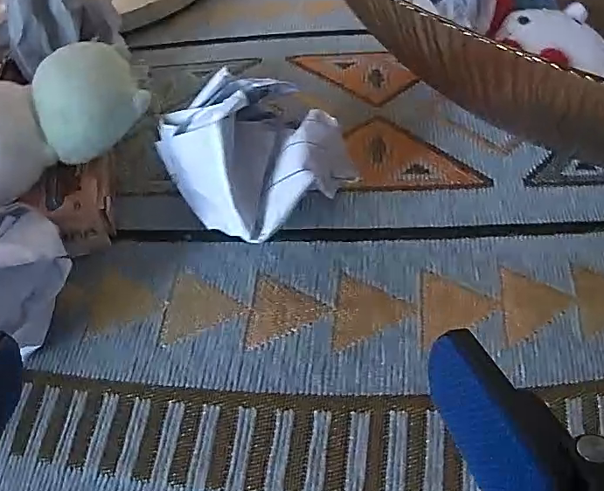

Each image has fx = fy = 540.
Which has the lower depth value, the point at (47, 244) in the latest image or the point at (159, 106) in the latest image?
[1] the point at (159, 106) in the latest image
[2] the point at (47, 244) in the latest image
2
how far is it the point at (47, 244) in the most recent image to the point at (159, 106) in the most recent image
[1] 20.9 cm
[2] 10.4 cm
2
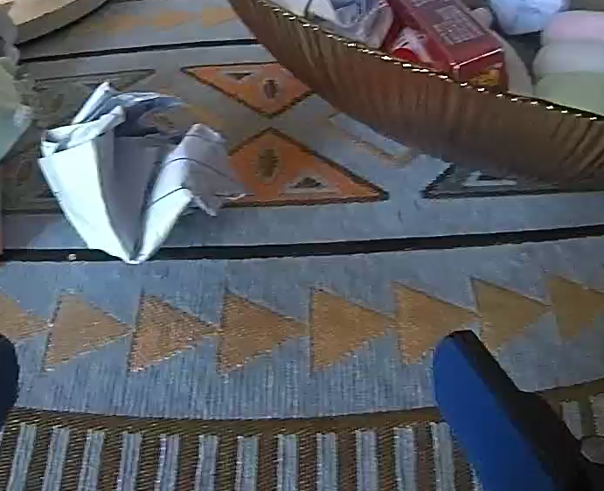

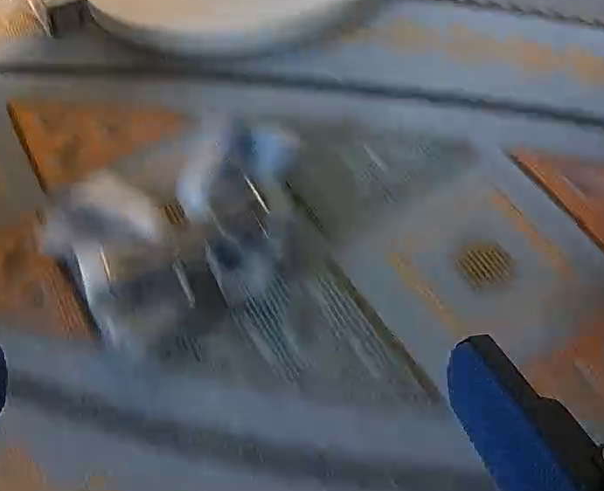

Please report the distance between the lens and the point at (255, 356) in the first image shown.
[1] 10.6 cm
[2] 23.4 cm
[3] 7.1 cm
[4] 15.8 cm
4
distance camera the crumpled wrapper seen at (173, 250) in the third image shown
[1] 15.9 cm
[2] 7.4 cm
1
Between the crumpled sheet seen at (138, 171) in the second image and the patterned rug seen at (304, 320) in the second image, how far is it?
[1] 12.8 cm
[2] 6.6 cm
2
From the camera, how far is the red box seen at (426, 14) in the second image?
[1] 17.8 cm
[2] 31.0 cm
1
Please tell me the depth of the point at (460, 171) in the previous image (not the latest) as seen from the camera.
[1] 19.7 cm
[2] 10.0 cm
1
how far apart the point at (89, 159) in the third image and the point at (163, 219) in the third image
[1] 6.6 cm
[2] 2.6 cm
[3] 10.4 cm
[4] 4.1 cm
4
